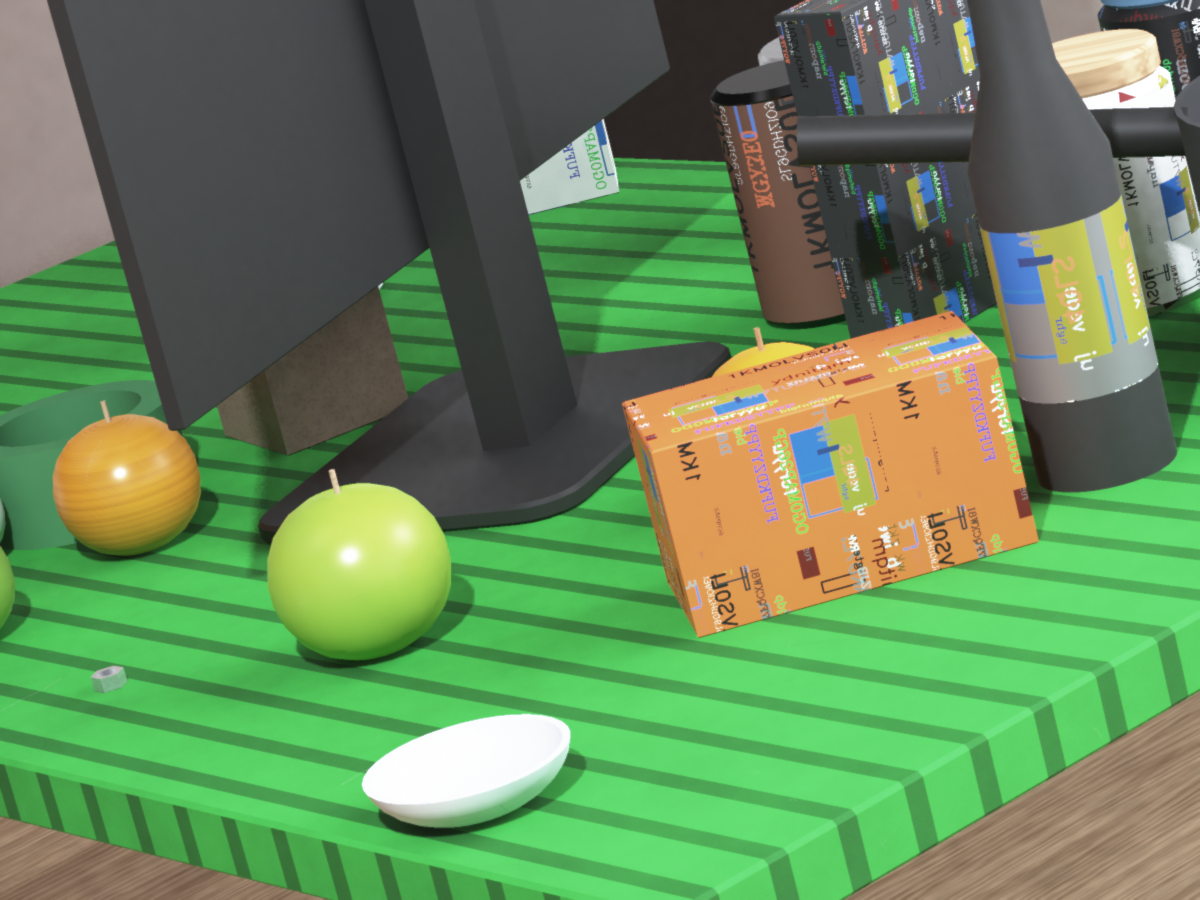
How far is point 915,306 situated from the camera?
218.6 cm

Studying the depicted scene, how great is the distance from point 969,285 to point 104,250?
774 mm

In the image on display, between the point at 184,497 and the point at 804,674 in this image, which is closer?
the point at 804,674

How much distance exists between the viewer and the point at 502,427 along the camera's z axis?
7.090 ft

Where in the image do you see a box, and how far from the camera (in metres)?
(830, 472), 1.863 metres

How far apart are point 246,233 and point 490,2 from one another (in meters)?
0.27

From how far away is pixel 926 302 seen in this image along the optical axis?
2192mm

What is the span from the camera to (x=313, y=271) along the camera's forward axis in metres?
2.05

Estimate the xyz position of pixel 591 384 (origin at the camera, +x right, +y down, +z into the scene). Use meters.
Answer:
(-0.004, -0.032, 2.234)

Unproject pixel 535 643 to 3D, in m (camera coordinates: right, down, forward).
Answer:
(-0.027, 0.080, 1.918)

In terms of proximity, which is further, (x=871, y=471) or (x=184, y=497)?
(x=184, y=497)

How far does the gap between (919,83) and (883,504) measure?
37.2 centimetres

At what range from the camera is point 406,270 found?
2.58 meters

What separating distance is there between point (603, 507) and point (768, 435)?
0.23 meters

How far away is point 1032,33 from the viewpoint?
74.38 inches

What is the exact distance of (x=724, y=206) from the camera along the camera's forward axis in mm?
2547

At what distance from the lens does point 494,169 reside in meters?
2.15

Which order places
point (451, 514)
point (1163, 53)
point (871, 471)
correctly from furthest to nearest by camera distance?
point (1163, 53) → point (451, 514) → point (871, 471)

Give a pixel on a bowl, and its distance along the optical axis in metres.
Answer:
[469, 770], 1.776 metres
